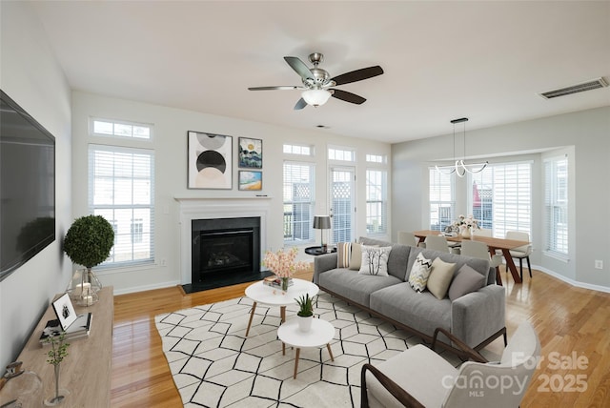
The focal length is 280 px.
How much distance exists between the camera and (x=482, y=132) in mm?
5766

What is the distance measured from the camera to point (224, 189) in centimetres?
496

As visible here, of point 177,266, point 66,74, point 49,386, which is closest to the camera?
point 49,386

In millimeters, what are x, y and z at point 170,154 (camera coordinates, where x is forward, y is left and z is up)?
(4477, 2177, 792)

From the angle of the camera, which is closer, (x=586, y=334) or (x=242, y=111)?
(x=586, y=334)

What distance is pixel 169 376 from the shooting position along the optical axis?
2281 mm

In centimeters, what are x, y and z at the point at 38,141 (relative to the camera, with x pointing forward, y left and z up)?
(187, 180, 42)

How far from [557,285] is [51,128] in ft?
23.2

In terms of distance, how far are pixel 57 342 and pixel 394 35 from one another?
130 inches

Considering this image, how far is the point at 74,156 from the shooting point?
379cm

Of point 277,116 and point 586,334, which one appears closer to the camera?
point 586,334

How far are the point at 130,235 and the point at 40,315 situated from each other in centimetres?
228

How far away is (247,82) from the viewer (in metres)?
3.45

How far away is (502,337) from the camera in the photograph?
2936 millimetres

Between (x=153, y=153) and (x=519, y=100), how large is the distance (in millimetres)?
5597

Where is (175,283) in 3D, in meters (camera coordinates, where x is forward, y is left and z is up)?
(4.52, 2.11, -1.30)

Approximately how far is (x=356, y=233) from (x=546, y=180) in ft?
12.7

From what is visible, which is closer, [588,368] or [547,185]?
[588,368]

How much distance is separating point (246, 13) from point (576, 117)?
5.47 m

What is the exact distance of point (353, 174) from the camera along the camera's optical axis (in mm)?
6801

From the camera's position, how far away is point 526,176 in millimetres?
5707

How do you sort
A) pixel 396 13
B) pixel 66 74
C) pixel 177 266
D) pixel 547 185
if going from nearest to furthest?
1. pixel 396 13
2. pixel 66 74
3. pixel 177 266
4. pixel 547 185

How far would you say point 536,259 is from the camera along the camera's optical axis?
18.4 ft
